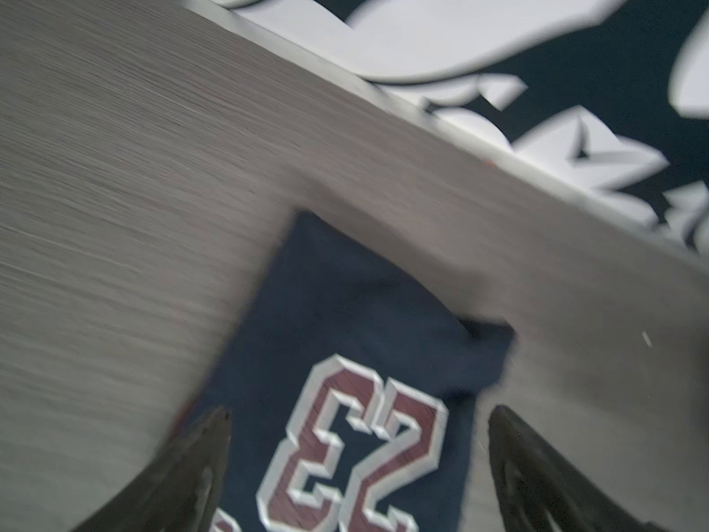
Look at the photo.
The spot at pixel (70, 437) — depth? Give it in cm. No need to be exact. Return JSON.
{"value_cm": 22}
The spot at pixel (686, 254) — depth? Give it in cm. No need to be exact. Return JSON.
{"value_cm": 40}
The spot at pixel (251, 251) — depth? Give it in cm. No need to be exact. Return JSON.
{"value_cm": 26}
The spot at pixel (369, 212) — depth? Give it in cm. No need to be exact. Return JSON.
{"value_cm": 30}
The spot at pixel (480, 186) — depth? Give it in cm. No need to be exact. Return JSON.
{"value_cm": 33}
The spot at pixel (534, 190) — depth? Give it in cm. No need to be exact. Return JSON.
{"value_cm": 35}
